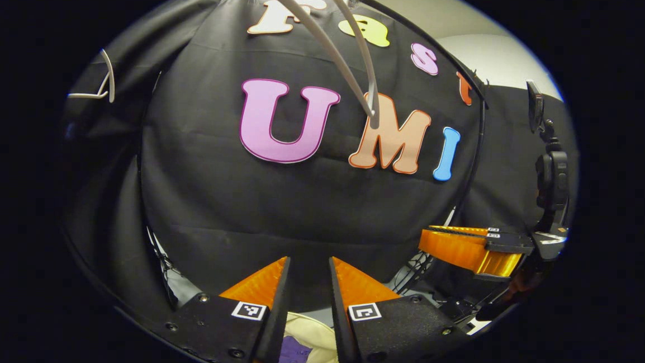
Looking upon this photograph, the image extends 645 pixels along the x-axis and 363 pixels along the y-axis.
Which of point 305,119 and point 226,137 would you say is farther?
point 305,119

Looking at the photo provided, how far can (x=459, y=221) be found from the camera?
0.604m

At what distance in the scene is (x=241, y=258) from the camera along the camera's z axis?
57.1 centimetres

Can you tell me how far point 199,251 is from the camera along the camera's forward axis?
0.498 m

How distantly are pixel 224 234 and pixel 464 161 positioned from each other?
1.051 metres

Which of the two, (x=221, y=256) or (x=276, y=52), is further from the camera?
(x=221, y=256)

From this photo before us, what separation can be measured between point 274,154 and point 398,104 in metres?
0.472

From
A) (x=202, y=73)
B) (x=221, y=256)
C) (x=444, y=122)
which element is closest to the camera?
(x=202, y=73)

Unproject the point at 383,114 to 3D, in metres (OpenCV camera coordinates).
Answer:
(0.203, -0.250, 0.529)

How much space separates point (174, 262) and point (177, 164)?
1.557 feet

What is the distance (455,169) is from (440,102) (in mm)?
348

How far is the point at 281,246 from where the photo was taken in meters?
0.610

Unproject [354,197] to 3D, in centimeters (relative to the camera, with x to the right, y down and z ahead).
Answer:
(11.5, 6.6, 62.9)

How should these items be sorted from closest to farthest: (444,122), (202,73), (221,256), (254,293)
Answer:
(254,293), (202,73), (221,256), (444,122)

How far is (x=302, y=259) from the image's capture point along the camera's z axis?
65.8 cm

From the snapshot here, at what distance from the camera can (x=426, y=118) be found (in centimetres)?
57.6

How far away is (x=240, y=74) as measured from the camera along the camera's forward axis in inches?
15.90

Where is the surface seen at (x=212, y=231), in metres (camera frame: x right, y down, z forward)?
(-0.367, 0.195, 0.498)

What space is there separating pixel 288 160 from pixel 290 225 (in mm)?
252

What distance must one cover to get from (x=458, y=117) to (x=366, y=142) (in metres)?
0.583

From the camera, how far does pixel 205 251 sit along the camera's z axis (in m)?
0.506

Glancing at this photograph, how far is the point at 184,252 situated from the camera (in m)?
0.473

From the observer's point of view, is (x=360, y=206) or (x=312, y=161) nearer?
(x=312, y=161)
